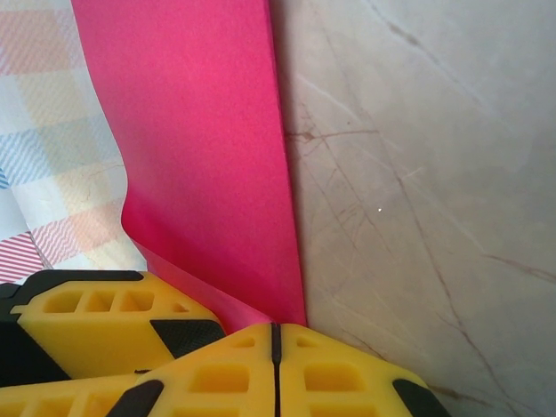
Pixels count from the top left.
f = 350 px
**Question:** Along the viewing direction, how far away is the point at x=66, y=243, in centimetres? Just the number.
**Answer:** 33.9

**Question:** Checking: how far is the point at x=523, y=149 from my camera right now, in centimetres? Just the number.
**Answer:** 4.2

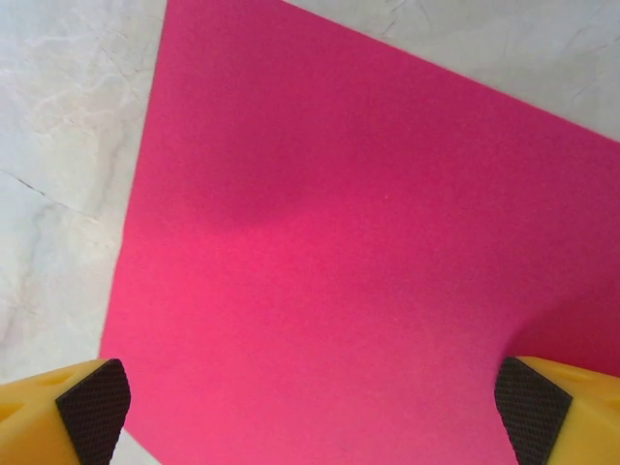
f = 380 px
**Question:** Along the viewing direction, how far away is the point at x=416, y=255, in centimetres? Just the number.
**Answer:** 9.5

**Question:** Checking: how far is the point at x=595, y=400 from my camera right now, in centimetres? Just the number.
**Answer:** 6.7

